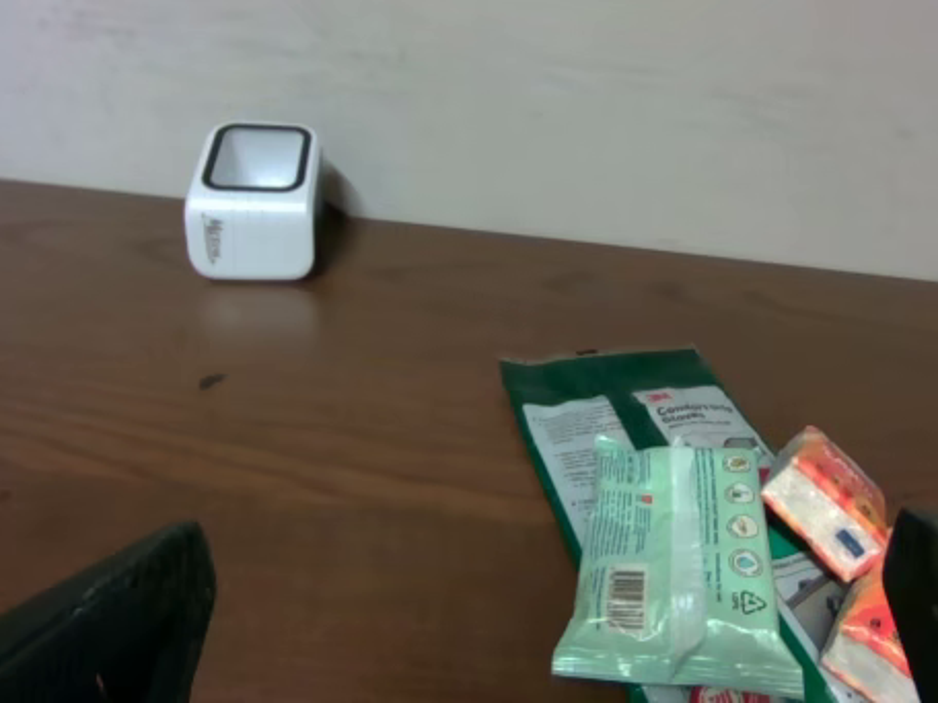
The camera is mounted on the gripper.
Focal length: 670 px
left or right of the gripper, the dark green package?
=> right
Which way and how far, horizontally and vertically, to line the fingers up with the pale green wipes pack?
=> 4.9 cm right, then 12.5 cm down
Looking at the image, is the white barcode scanner situated on the gripper's left or right?
=> left
Give the along-axis distance from the fingertip plane to the dark green package.
=> about 27.3 cm
